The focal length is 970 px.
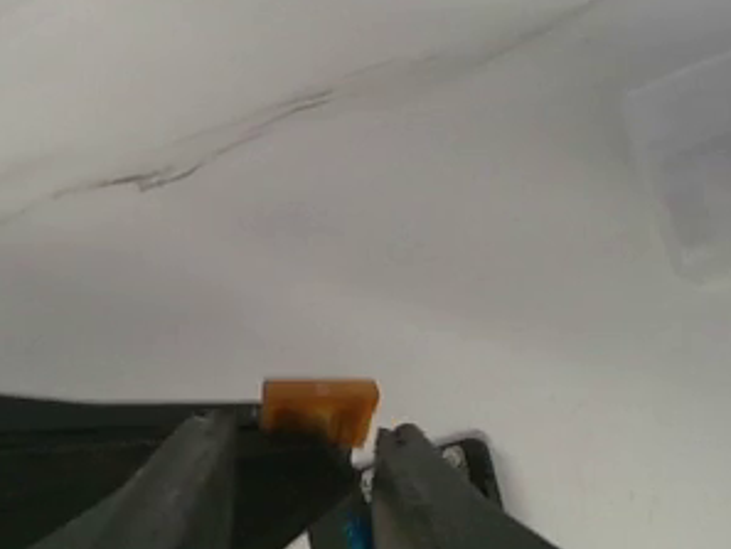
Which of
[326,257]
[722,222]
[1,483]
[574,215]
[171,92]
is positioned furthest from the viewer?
[171,92]

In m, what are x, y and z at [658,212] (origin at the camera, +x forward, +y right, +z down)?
(0.300, 0.089, -0.018)

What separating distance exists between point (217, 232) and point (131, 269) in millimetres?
45

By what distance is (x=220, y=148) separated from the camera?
384mm

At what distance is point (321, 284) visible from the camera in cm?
35.2

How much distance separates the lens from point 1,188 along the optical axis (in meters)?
0.443

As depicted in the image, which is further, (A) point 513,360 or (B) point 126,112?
(B) point 126,112

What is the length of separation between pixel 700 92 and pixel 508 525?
234mm

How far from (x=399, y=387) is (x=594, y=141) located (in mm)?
103

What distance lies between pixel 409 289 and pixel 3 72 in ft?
0.797

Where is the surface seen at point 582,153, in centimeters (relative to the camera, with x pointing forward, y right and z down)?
(31.5, 6.9, -3.8)

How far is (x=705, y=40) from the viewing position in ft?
0.992

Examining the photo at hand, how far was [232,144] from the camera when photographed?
382 millimetres

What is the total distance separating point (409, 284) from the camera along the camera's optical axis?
1.099 ft

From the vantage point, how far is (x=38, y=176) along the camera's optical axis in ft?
1.417

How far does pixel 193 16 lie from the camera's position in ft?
1.320

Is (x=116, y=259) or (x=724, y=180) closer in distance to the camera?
(x=724, y=180)

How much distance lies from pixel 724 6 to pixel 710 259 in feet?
0.255

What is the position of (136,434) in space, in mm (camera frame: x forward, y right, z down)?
(158, -38, 27)

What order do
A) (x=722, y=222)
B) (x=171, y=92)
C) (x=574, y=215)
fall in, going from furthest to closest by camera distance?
(x=171, y=92) → (x=574, y=215) → (x=722, y=222)

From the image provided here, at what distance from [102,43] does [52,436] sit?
0.307 meters

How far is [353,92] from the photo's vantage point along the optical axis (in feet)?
1.178

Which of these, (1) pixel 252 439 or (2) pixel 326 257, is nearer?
(1) pixel 252 439
